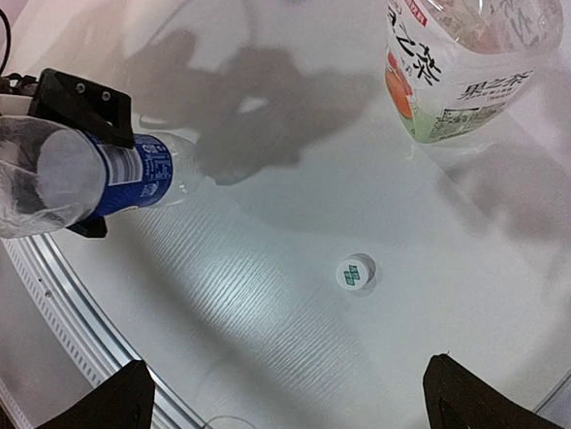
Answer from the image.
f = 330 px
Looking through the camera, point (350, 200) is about 294 millimetres away.
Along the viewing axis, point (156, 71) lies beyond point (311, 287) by 51 millimetres.
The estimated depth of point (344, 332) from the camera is 296 millimetres.
